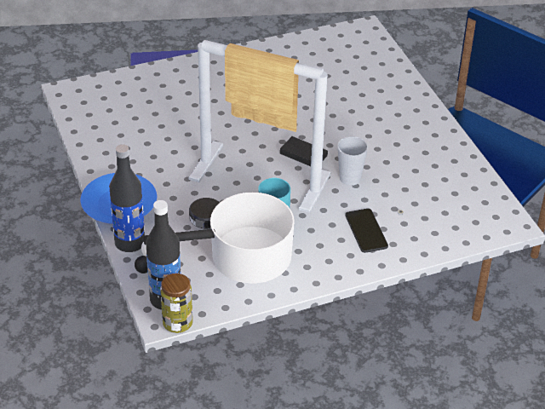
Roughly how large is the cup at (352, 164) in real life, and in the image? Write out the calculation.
Real size ≈ 12.6 cm
Opposite edges: (352, 136), (352, 185)
Apparent size = 185 - 136 = 49 px
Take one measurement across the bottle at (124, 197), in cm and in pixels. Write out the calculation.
Real size ≈ 7.2 cm
Opposite edges: (111, 199), (141, 196)
Apparent size = √((141 - 111)² + (199 - 196)²) = 30 px
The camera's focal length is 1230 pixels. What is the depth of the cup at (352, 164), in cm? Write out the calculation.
Depth = focal length · real size / apparent size = 1230 · 12.6 / 49 = 316.3 cm
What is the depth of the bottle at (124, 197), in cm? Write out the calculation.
Depth = focal length · real size / apparent size = 1230 · 7.2 / 30 = 295.2 cm
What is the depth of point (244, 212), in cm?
304.9
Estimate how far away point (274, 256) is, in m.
2.903
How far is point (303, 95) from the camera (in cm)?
348.4
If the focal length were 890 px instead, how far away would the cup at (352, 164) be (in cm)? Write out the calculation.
Depth = focal length · real size / apparent size = 890 · 12.6 / 49 = 228.9 cm
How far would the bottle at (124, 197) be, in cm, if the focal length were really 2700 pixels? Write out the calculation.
Depth = focal length · real size / apparent size = 2700 · 7.2 / 30 = 648.0 cm
